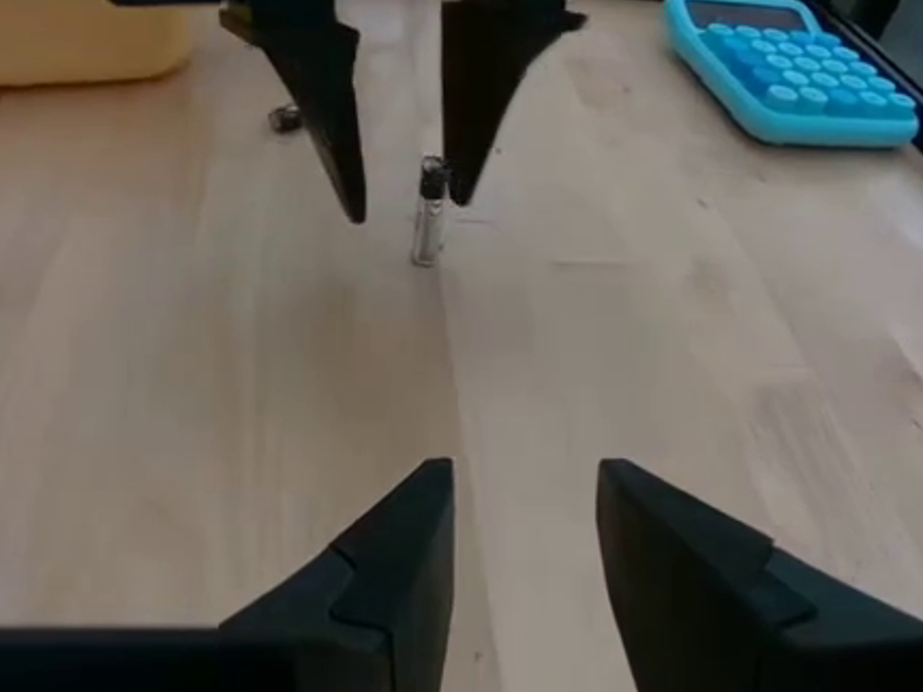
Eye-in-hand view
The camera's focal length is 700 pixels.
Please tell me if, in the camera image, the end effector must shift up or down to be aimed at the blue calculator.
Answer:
Up
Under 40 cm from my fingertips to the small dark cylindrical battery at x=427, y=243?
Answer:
Yes
